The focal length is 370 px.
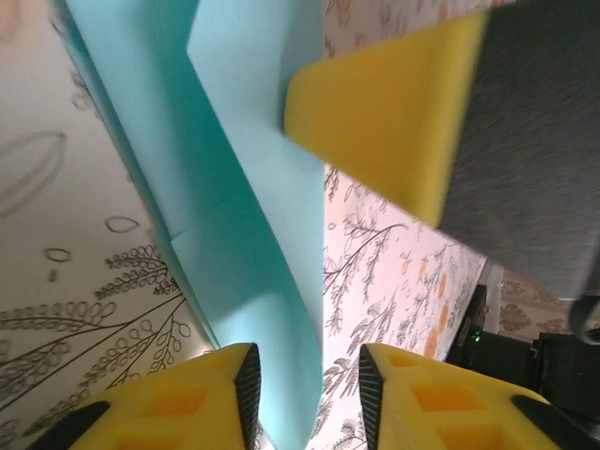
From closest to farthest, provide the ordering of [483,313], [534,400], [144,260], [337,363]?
[534,400], [144,260], [337,363], [483,313]

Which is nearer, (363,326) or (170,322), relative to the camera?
(170,322)

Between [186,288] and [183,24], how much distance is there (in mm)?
61

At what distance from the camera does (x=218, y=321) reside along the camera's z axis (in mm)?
102

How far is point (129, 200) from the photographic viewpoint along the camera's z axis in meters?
0.078

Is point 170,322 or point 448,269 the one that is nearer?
point 170,322

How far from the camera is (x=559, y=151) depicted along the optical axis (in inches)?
2.37

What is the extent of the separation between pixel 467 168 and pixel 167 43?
66mm

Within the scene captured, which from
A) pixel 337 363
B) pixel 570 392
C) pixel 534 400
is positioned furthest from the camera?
pixel 570 392

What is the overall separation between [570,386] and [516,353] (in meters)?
0.055

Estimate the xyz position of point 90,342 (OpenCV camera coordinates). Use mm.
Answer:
(-43, 24, 75)

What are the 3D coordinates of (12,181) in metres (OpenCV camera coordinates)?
(-0.048, -0.007, 0.061)

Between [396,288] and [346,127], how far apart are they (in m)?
0.165

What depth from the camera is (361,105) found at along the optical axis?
68 mm

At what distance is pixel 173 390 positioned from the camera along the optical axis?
70 mm

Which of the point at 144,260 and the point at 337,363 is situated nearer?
the point at 144,260

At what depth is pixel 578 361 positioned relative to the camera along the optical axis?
1.077 ft

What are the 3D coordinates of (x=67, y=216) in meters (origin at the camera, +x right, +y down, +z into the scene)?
(-0.044, -0.001, 0.068)

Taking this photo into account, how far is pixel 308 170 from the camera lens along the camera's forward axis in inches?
4.08

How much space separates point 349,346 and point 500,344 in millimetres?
289

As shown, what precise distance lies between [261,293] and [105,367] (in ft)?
0.152

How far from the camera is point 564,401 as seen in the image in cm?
31.8

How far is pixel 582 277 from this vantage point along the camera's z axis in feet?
0.224
